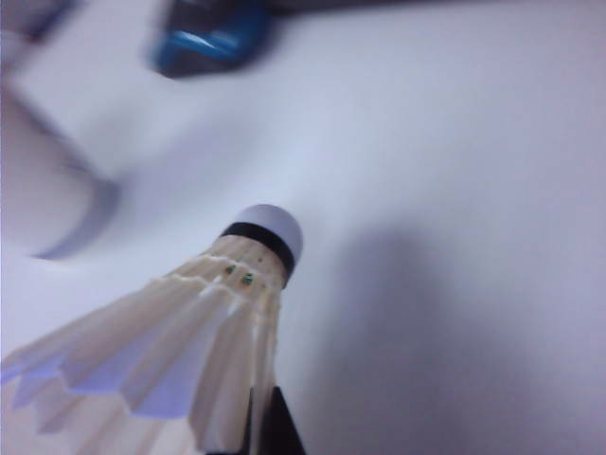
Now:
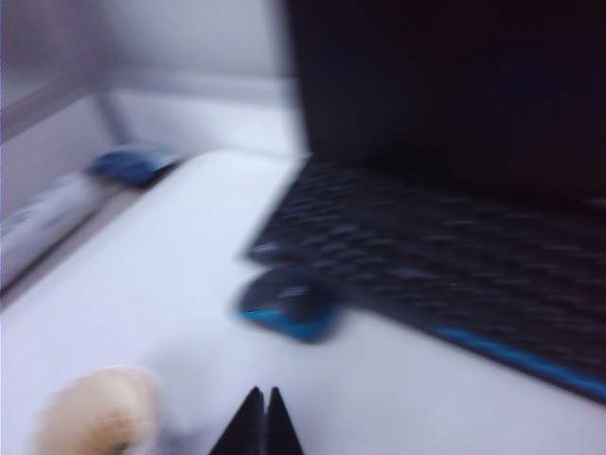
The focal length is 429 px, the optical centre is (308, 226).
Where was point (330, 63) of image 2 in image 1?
out of view
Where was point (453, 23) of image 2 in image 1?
out of view
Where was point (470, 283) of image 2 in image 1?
out of view
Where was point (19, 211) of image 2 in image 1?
out of view
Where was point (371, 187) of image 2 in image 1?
out of view
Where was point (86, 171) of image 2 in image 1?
[30, 39]
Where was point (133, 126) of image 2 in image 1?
out of view
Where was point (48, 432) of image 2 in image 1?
out of view
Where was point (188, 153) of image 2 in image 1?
out of view
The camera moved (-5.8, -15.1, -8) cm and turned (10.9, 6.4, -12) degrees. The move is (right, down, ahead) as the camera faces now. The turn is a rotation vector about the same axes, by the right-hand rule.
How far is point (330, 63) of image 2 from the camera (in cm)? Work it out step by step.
Same point in image 1: out of view, so can't triangulate
Depth by eye ~ 36.0 cm
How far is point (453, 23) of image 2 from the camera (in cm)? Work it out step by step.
Same point in image 1: out of view, so can't triangulate
Depth by eye ~ 28.7 cm
